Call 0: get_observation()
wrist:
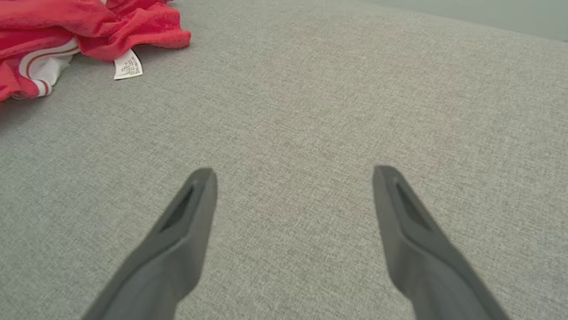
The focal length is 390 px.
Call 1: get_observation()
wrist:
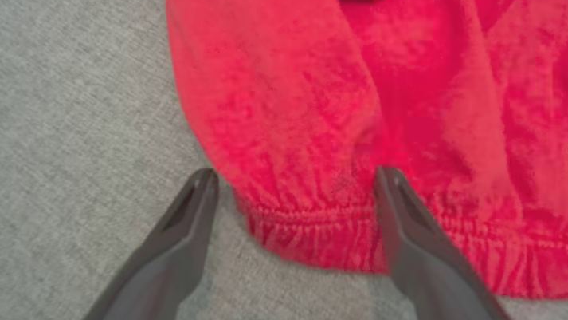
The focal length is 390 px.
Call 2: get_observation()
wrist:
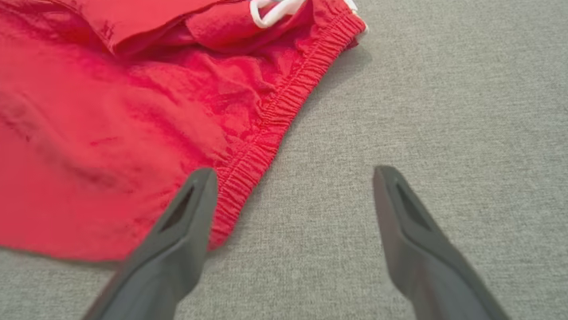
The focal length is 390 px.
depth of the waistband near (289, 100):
232 mm
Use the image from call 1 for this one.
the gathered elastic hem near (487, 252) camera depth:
101 mm
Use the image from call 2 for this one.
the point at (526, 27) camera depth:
268 mm
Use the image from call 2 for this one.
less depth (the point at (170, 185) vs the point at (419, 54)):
the point at (170, 185)
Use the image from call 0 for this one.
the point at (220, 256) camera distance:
221 mm
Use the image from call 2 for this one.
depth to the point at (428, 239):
81 mm
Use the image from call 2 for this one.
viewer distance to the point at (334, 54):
244 mm
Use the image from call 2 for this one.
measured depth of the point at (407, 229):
84 mm
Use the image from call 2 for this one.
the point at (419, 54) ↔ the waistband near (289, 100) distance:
100 mm
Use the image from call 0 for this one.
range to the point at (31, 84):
324 mm
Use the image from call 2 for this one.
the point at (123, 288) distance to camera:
71 mm
